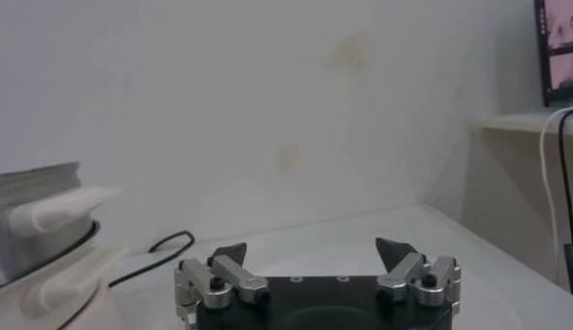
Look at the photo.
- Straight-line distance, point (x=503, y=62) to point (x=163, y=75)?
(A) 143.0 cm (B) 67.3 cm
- (B) 67.3 cm
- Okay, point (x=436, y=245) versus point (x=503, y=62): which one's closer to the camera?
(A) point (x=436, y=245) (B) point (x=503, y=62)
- (A) point (x=436, y=245)
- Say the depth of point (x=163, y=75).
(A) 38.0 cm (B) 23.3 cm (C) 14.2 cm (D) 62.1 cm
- (D) 62.1 cm
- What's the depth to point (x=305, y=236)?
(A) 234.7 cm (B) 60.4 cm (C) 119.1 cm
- (B) 60.4 cm
